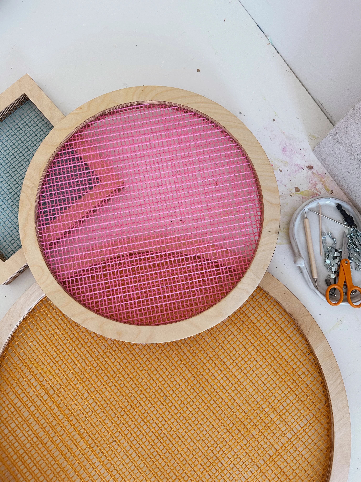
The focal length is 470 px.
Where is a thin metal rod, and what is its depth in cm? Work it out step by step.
Position in the image: (320, 229)
Edge pixels: (318, 202), (321, 257)
Apparent size = √((321 − 318)² + (257 − 202)²) = 55 px
Real size ≈ 11.1 cm
Depth = focal length × real size ÷ apparent size = 470 × 11.1 ÷ 55 = 94.9 cm
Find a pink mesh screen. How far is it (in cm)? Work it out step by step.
Position in the image: (148, 214)
Edge pixels: (44, 258), (252, 171)
Apparent size = √((252 − 44)² + (258 − 171)²) = 225 px
Real size ≈ 39.0 cm
Depth = focal length × real size ÷ apparent size = 470 × 39.0 ÷ 225 = 81.5 cm
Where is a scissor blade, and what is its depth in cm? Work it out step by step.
Position in the image: (345, 247)
Edge pixels: (344, 259), (345, 233)
Apparent size = √((345 − 344)² + (259 − 233)²) = 26 px
Real size ≈ 5.3 cm
Depth = focal length × real size ÷ apparent size = 470 × 5.3 ÷ 26 = 95.8 cm
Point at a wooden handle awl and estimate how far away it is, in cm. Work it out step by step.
Position in the image: (310, 248)
Edge pixels: (305, 218), (315, 278)
Apparent size = √((315 − 305)² + (278 − 218)²) = 61 px
Real size ≈ 12.2 cm
Depth = focal length × real size ÷ apparent size = 470 × 12.2 ÷ 61 = 94.0 cm
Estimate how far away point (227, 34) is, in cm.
106.4
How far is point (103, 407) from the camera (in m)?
0.866
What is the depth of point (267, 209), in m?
0.788
